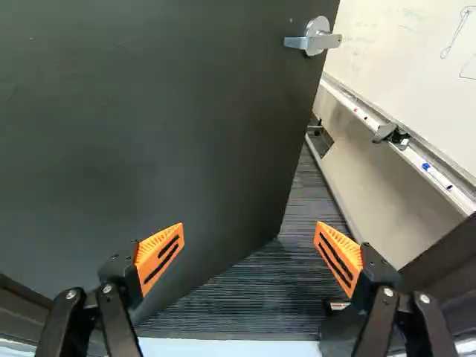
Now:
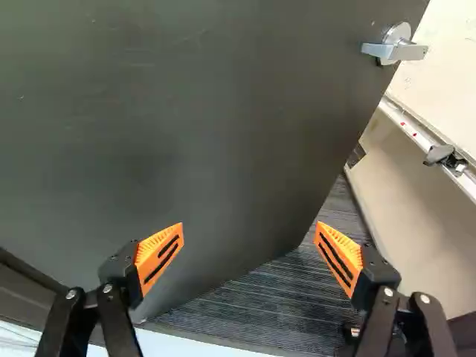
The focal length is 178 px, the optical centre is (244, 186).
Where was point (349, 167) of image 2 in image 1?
[320, 157]
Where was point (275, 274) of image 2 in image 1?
[257, 264]
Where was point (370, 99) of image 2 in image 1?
[309, 88]
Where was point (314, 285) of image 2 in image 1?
[296, 270]
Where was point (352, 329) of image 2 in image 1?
[333, 303]
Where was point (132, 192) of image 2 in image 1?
[92, 191]
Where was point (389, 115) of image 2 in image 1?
[344, 104]
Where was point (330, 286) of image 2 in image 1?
[311, 268]
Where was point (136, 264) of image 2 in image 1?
on the gripper
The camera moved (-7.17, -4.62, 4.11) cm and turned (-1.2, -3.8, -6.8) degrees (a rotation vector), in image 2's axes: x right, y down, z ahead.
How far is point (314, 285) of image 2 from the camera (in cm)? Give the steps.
Same point in image 1: (296, 270)
Lens distortion: small
With the camera's turn undone = (296, 270) rotated by (1.2, 3.8, 6.8) degrees = (298, 273)
Parallax in x = 298 − 314 = -16 px
Pixels from centre = 298 − 244 = 54 px
Depth = (focal length × move right − pixels from centre × move ahead) ÷ parallax = (178 × (-7.17) − 54 × 4.11) ÷ (-16) = (-1276.26 − 221.94) ÷ (-16) = -1498.2 ÷ (-16) = 93.6 cm
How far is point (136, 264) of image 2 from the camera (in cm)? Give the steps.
Same point in image 1: it moves with the camera, so can't triangulate
Depth by eye ≈ 11.7 cm
